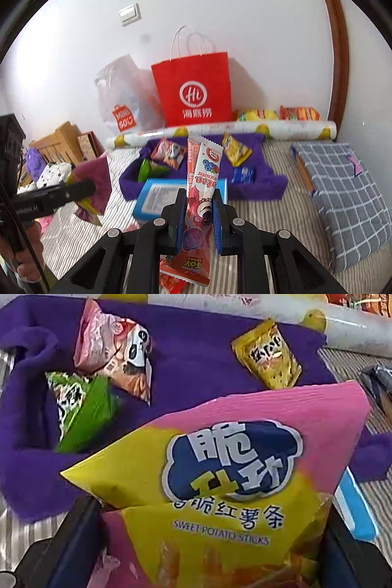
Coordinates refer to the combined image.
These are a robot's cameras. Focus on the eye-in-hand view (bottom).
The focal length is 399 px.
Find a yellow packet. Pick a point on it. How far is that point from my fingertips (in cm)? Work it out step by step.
Where the fingertips would meet: at (200, 507), depth ≈ 13.1 cm
Yellow packet: at (268, 353), depth ≈ 40.9 cm
Ahead = object depth − fingertip depth = 40.9 − 13.1 = 27.8 cm
Right of the fingertips ≈ 7.0 cm
Down from the fingertips ≈ -8.6 cm
Distance = √(ahead² + right² + down²) = √(27.8² + 7.0² + (-8.6)²) = 29.9 cm
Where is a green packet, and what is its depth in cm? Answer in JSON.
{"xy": [82, 413], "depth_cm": 26.5}
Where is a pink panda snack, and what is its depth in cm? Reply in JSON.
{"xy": [113, 353], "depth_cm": 34.5}
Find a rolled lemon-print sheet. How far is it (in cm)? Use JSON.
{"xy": [144, 295], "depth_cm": 40.9}
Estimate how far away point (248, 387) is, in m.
0.42
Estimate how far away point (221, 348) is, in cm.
45.0
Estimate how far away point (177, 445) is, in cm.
10.5
